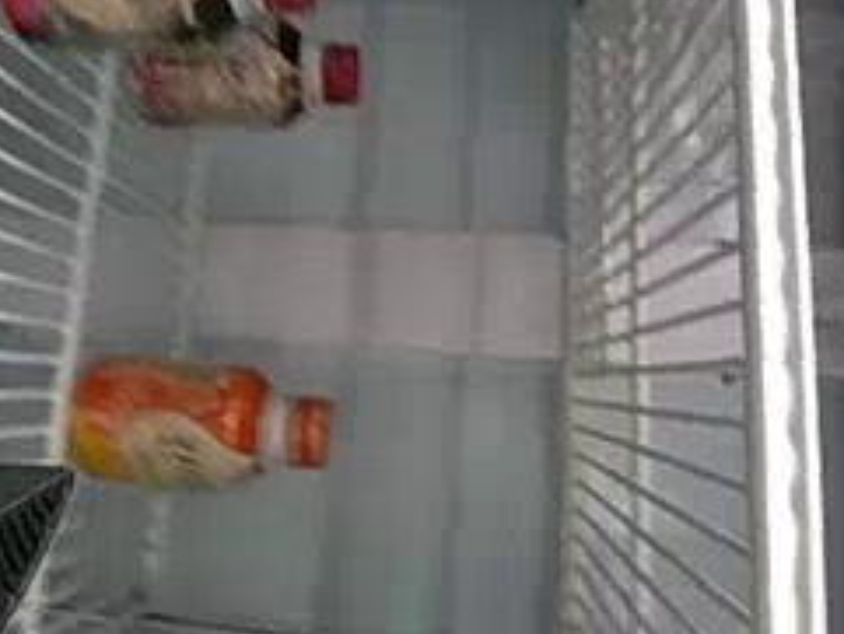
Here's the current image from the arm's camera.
Prompt: Jaw opening for the orange-capped bottle at (180, 425)?
Response: Roughly 61 mm.

Prompt: Could you tell me how long the orange-capped bottle at (180, 425) is in the real world?
Response: Roughly 130 mm.

Prompt: How far is the orange-capped bottle at (180, 425) from me, looking through this camera?
Response: Roughly 373 mm.

